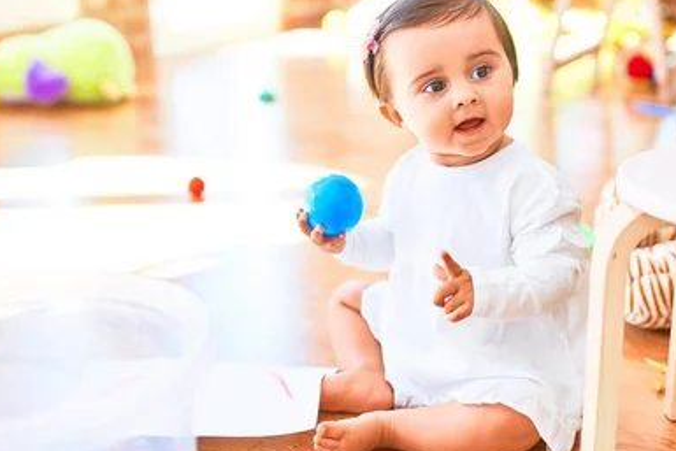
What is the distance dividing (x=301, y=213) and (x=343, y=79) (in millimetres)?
1958

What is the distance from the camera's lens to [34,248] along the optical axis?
5.40 ft

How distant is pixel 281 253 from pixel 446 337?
59cm

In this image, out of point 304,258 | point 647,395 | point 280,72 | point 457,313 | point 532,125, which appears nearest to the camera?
point 457,313

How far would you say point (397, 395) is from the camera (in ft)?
3.63

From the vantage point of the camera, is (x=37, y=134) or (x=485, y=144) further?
(x=37, y=134)

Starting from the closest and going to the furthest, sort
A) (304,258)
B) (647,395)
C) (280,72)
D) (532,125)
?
(647,395)
(304,258)
(532,125)
(280,72)

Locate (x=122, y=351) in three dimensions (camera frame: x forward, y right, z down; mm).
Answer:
(981, -199, 117)

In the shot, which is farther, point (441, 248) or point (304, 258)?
point (304, 258)

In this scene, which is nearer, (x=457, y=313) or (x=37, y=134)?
(x=457, y=313)

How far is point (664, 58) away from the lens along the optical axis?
261cm

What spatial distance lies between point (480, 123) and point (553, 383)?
0.87 feet

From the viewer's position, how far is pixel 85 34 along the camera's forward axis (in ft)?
8.99

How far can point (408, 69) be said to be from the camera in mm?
1011

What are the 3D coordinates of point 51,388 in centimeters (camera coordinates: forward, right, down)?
(104, -28, 16)

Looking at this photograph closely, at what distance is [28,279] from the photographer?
956mm

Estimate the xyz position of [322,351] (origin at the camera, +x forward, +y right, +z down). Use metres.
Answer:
(1.27, -0.02, 0.15)

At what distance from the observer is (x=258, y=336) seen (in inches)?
51.7

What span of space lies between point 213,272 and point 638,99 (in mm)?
1534

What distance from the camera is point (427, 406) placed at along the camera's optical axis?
1.06 meters

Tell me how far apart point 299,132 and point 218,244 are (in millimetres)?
802

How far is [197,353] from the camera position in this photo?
0.80 meters

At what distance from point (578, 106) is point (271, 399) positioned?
1.68m
